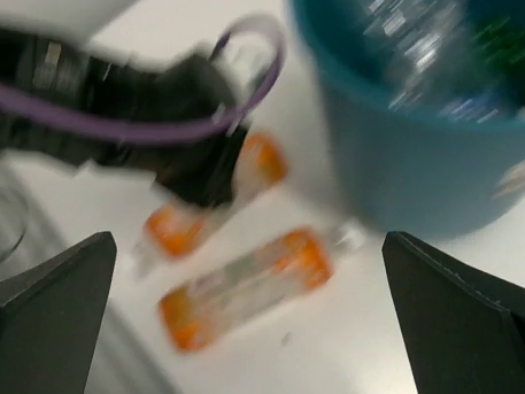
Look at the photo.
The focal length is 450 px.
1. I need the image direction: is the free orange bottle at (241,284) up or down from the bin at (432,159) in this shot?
down
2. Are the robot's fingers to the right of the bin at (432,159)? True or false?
false
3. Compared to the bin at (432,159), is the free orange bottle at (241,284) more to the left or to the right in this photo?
left
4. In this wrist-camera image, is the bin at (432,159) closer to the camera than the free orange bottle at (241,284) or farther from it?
closer
